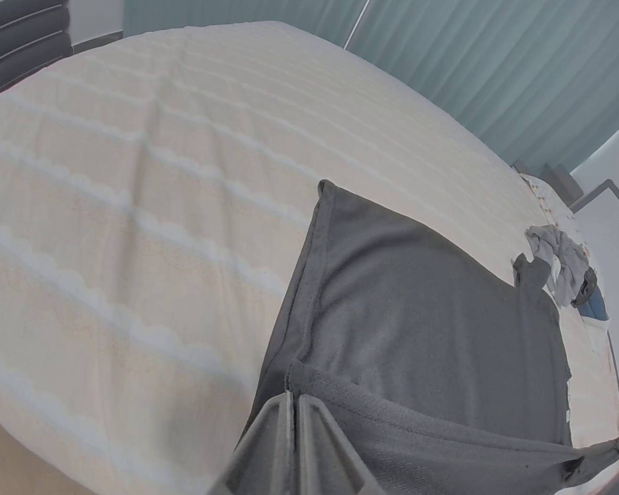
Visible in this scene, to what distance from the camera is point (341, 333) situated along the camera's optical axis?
0.605 ft

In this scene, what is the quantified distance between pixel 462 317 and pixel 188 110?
0.42 meters

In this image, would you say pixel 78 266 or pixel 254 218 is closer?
pixel 78 266

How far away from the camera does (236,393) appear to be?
134mm

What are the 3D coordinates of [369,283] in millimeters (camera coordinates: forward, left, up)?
(223, -56, -32)

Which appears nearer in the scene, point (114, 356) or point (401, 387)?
point (114, 356)

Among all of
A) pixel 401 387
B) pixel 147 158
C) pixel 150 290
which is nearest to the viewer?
pixel 150 290

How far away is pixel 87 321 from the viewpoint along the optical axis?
116mm

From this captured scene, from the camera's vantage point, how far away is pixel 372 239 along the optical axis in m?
0.26

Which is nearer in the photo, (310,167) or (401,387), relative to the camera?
(401,387)

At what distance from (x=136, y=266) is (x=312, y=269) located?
0.452ft

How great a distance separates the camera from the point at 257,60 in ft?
1.51

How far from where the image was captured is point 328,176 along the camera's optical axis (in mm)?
299

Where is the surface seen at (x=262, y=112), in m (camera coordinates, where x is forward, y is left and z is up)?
(0.324, 0.063, 0.191)

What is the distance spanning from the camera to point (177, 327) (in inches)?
5.57

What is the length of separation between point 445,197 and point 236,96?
385mm

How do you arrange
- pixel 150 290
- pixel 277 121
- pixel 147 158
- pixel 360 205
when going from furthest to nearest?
1. pixel 277 121
2. pixel 360 205
3. pixel 147 158
4. pixel 150 290

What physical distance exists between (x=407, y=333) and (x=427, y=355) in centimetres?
3.1

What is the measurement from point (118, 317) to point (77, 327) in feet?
0.10

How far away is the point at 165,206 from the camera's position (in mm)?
186

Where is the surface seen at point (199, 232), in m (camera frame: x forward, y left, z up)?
(0.186, 0.087, 0.013)

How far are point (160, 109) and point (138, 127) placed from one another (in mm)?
48

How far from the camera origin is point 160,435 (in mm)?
102
